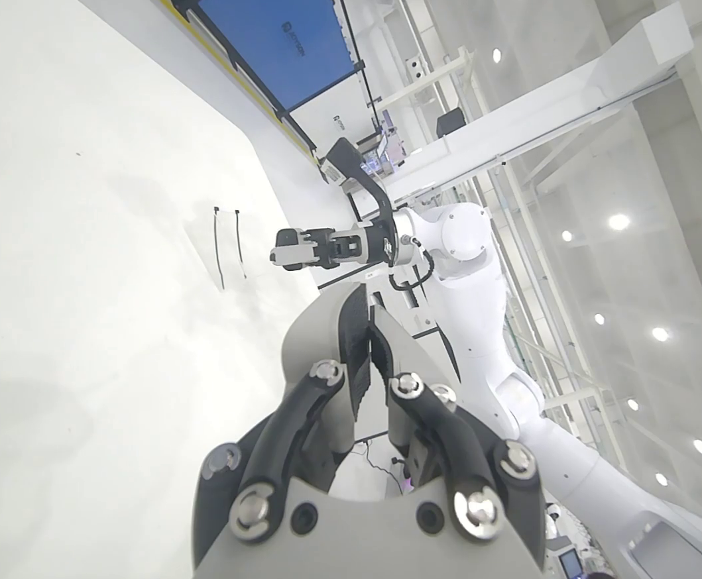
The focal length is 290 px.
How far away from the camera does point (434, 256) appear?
0.395m

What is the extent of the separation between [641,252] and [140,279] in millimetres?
4005

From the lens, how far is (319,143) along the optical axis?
102.96 inches

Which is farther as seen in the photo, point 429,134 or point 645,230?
point 429,134

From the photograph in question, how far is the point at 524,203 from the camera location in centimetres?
387.8

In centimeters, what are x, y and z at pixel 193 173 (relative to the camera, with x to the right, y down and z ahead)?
(-21.6, -16.1, 41.7)

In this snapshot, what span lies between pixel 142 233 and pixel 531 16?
4.401m

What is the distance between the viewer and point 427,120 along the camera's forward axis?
13.003 ft

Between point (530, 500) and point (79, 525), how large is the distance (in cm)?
25.2

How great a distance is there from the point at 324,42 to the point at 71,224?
221.0 centimetres

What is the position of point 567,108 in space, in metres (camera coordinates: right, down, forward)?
(1.870, -1.555, 2.461)

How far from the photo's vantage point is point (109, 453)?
0.690 feet

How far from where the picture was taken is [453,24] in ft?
12.483

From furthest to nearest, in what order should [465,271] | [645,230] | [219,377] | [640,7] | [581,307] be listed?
[581,307], [645,230], [640,7], [465,271], [219,377]

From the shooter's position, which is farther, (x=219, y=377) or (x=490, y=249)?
(x=490, y=249)

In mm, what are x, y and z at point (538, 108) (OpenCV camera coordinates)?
(1667, -1606, 2544)

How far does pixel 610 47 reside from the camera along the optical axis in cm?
234.3

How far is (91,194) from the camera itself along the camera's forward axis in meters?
0.266

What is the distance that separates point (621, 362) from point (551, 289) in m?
1.159

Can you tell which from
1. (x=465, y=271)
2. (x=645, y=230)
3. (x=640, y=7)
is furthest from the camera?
(x=645, y=230)

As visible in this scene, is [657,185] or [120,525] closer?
[120,525]

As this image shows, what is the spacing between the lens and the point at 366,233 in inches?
14.33

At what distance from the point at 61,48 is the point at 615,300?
4478mm
